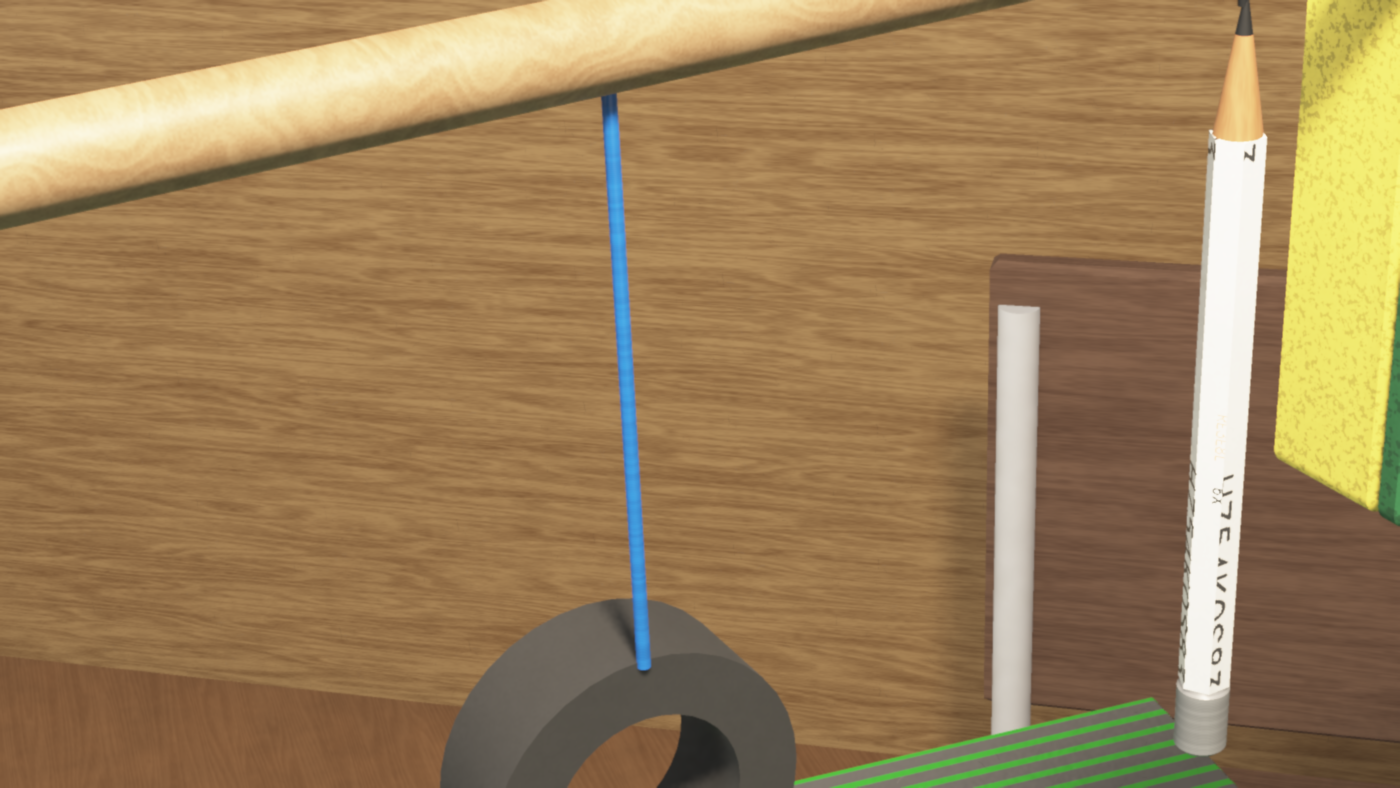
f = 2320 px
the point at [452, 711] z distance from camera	2.6 m
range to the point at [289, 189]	2.4 m
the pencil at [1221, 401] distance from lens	0.4 m
